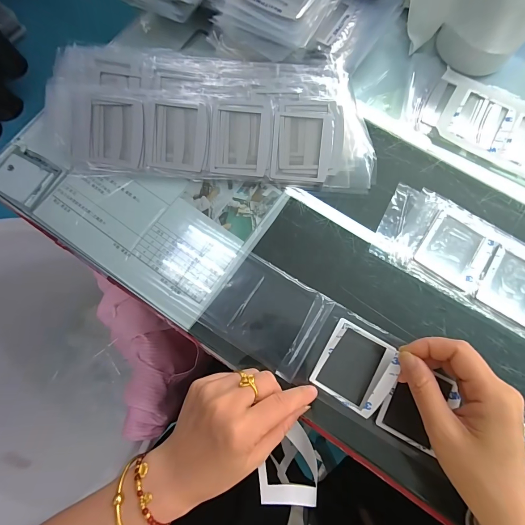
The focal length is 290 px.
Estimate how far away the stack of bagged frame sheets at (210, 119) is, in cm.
31.6
